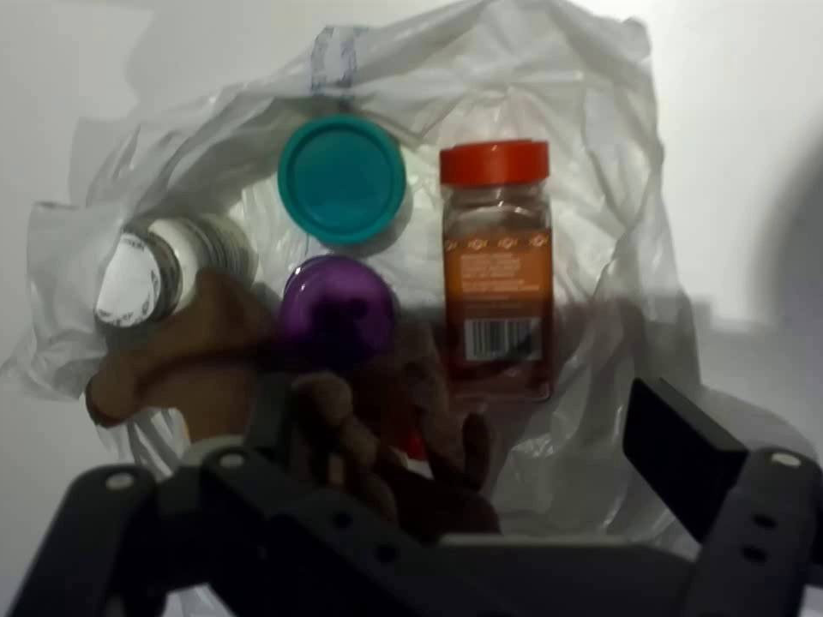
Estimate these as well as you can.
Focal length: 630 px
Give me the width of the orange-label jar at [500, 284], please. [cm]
4.2 centimetres
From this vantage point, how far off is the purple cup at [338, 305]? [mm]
Its depth is about 260 millimetres.
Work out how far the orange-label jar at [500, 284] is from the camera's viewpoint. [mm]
I'd say 248 millimetres.
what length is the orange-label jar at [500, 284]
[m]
That's around 0.105 metres.
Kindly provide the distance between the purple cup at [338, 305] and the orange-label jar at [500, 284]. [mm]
Somewhere around 66 millimetres.
